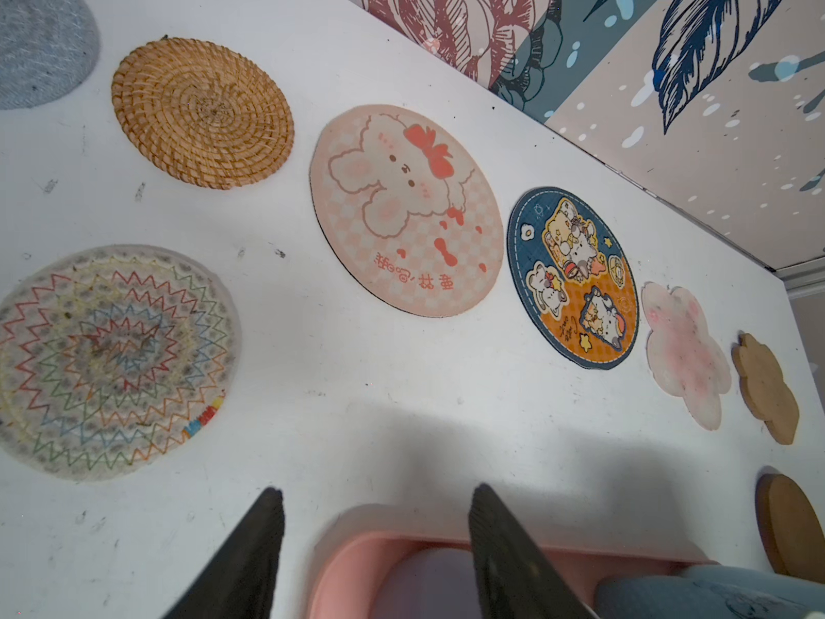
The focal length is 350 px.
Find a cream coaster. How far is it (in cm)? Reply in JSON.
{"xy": [104, 361], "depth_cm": 16.8}
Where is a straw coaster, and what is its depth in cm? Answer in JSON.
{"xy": [202, 112], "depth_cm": 22.7}
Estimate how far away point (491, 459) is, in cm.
24.8
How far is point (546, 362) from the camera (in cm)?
29.8
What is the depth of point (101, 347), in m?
0.17
